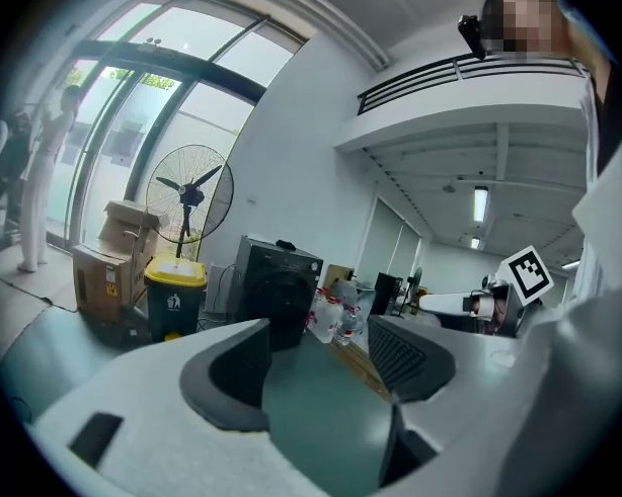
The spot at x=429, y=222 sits 393 centimetres from the camera.
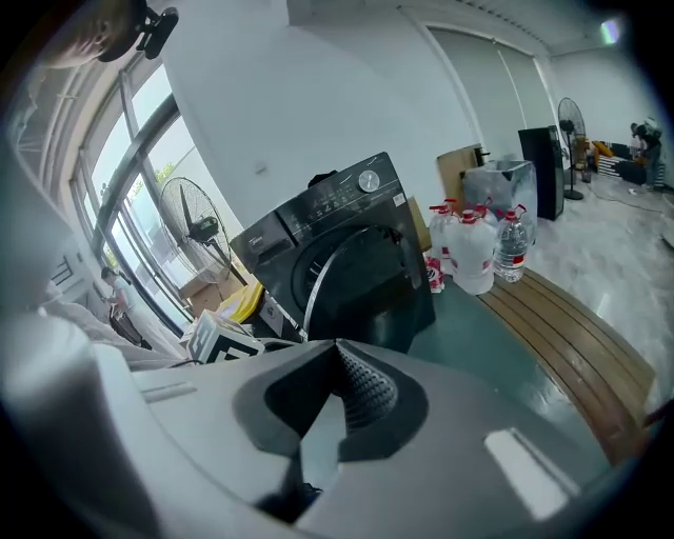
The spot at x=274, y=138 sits 96 centimetres from the camera.
